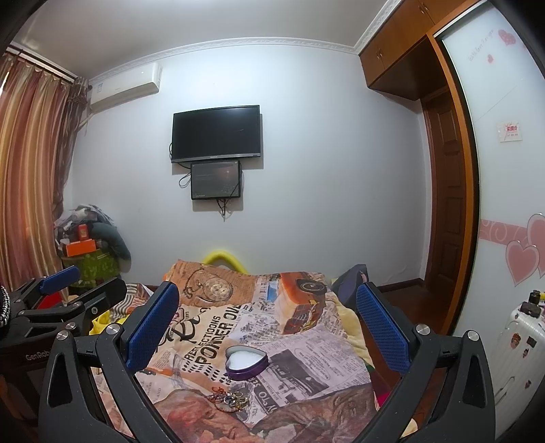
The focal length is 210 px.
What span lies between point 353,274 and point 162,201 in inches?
66.52

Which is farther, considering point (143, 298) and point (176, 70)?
point (176, 70)

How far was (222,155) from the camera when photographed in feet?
5.053

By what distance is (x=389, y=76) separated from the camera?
1.255 meters

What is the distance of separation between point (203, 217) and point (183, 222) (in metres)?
0.182

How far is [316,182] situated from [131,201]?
5.314ft

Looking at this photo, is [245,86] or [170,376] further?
[245,86]

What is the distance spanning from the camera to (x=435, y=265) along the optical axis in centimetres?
159.3

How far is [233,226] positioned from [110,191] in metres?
1.259

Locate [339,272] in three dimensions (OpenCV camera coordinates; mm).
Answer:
(657, 424, 1771)

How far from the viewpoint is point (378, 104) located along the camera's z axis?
1.594m

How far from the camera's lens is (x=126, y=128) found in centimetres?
152.4

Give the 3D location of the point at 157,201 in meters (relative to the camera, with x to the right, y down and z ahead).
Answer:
(-0.921, -0.202, 1.625)

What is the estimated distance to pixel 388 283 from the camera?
182.8 centimetres

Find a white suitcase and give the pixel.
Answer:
(521, 341)

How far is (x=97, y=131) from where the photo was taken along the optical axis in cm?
149.5

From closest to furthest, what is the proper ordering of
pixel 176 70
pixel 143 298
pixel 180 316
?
pixel 180 316, pixel 143 298, pixel 176 70

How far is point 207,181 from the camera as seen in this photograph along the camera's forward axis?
155.5 centimetres
